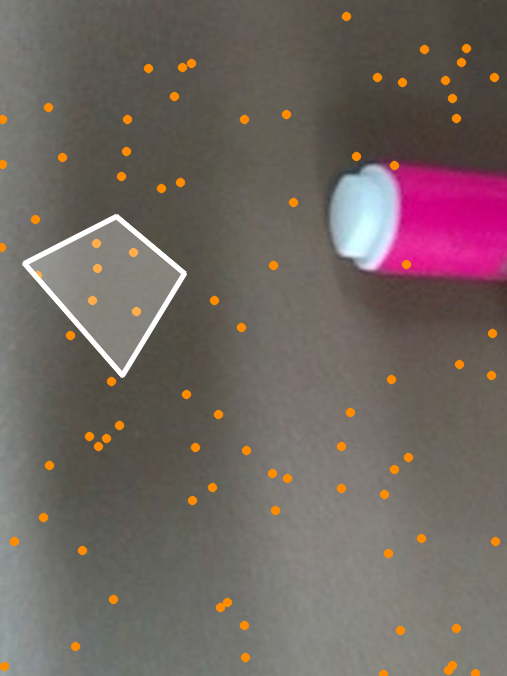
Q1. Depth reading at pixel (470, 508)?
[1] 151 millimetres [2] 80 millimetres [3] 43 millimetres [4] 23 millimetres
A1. [1] 151 millimetres

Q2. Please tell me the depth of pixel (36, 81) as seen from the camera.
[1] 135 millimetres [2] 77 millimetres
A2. [1] 135 millimetres

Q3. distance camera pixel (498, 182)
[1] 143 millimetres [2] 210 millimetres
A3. [1] 143 millimetres

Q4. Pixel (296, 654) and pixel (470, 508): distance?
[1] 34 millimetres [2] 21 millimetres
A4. [1] 34 millimetres

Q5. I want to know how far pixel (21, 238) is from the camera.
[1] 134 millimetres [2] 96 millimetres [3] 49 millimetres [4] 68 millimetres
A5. [1] 134 millimetres

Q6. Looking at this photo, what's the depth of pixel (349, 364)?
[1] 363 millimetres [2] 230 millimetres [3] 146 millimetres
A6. [3] 146 millimetres

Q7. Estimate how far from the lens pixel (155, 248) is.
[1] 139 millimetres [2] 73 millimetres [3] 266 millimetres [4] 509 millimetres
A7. [1] 139 millimetres

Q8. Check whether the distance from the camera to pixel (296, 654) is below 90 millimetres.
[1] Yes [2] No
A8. [2] No

